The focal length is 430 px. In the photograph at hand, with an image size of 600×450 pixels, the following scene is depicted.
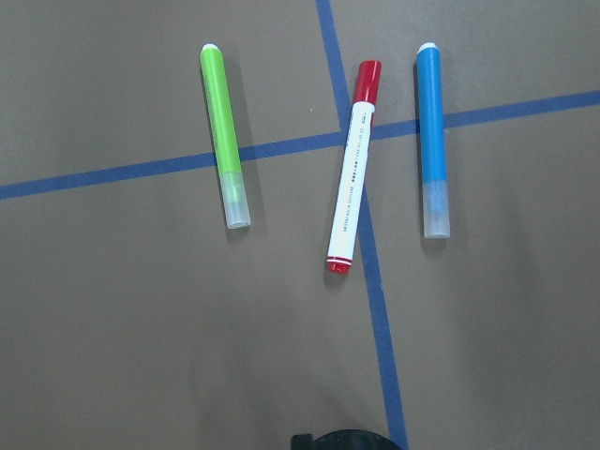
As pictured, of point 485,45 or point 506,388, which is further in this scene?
point 485,45

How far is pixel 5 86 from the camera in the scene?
1.072ft

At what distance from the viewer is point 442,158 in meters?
0.28

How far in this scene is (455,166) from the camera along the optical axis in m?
0.29

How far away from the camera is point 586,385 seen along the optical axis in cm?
25.1

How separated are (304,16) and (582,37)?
0.19m

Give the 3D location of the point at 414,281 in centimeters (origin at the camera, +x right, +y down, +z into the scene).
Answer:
(7.2, 3.4, 27.2)

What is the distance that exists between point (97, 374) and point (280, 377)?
117 millimetres

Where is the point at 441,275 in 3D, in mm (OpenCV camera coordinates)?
(88, 30, 272)

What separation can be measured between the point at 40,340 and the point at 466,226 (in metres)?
0.28

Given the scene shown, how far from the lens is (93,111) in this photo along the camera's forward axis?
1.037 feet

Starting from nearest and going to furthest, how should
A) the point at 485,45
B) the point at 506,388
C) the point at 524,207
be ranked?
the point at 506,388 < the point at 524,207 < the point at 485,45

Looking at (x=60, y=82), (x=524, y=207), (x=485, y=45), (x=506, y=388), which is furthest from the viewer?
(x=60, y=82)

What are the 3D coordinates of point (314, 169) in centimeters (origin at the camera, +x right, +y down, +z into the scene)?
(1.0, -3.9, 29.4)

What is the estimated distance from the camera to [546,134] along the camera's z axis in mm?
285

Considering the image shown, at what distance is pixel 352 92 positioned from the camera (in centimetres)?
30.3

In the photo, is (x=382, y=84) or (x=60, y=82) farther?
(x=60, y=82)

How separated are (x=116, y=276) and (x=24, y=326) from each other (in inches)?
2.71

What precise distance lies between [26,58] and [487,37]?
1.118 ft

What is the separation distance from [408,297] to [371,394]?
62 mm

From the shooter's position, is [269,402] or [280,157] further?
[280,157]

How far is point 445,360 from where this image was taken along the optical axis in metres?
0.26

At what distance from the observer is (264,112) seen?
30.5 cm
